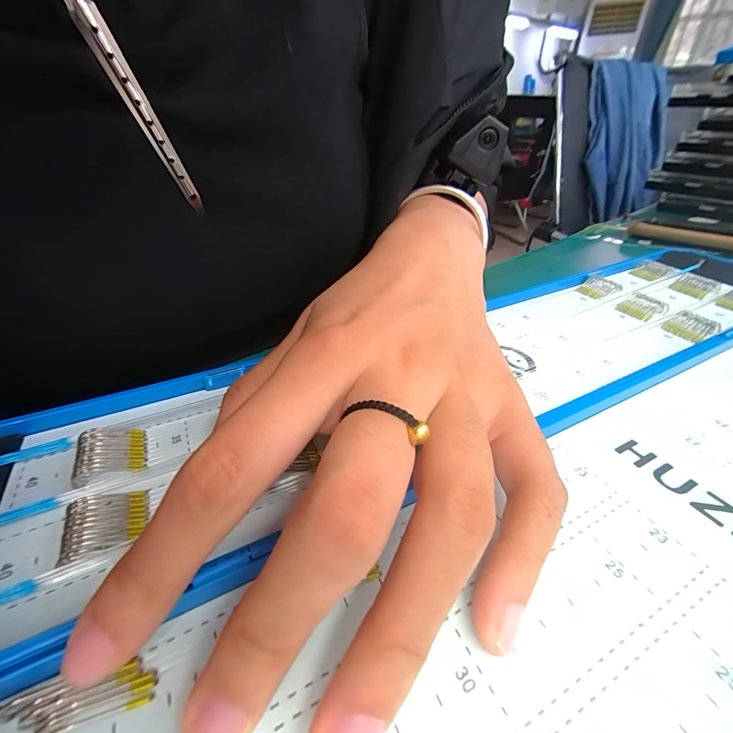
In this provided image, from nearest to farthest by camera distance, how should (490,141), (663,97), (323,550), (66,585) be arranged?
(323,550) < (66,585) < (490,141) < (663,97)

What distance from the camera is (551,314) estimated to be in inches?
9.43

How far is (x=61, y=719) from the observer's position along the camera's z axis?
6.7 centimetres

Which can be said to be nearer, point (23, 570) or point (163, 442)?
point (23, 570)

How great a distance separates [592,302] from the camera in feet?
0.747

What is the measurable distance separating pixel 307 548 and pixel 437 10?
9.22 inches

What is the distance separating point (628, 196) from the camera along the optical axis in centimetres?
74.7

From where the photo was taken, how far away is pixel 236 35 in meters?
0.137

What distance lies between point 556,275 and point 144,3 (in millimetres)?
376

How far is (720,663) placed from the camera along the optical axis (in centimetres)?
7.9

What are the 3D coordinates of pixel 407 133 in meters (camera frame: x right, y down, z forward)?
(0.023, -0.130, 0.197)

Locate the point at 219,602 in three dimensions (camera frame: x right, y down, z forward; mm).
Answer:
(-37, 59, 89)

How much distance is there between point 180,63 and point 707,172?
54.3 cm

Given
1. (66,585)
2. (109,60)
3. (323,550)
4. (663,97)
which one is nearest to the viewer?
(323,550)

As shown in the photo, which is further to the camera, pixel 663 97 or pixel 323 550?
pixel 663 97

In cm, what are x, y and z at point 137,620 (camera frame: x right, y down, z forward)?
(-4.7, 5.2, 7.2)

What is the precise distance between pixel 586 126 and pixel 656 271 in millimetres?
647

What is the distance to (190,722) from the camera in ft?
0.220

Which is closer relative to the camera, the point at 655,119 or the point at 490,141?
the point at 490,141

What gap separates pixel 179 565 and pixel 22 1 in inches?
6.48

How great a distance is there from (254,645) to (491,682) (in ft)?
0.168

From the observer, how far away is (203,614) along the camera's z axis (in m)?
0.087

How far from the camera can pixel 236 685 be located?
65 millimetres
